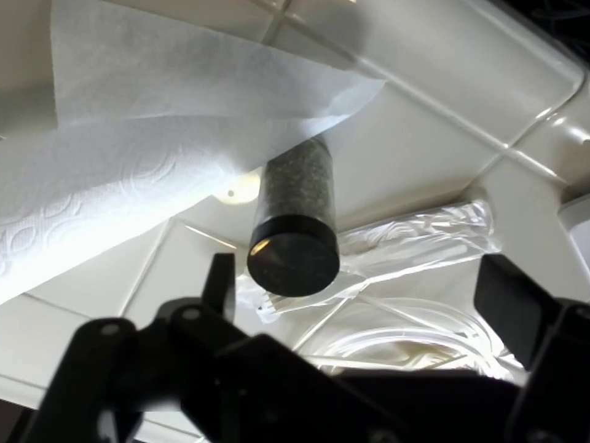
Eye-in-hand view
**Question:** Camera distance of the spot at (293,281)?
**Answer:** About 22.1 cm.

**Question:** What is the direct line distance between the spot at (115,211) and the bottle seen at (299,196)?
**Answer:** Around 10.5 cm.

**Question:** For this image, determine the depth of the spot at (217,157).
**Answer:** The spot at (217,157) sits about 23.0 cm away.

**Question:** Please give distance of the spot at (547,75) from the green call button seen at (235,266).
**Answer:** No green call button in view, so I can't say.

